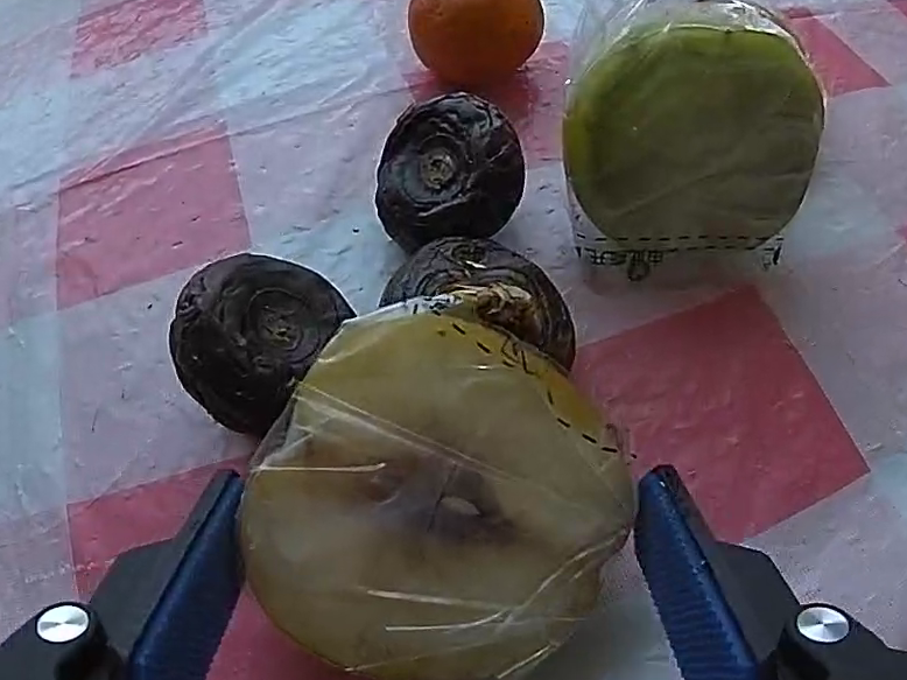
Check whether the plastic-wrapped yellow-brown half fruit at 435,511 measures more than 10cm from side to side. Reply YES or NO.
=> NO
Need the closer of the green fruit at 694,121 and the plastic-wrapped yellow-brown half fruit at 435,511 to the camera.
=> the plastic-wrapped yellow-brown half fruit
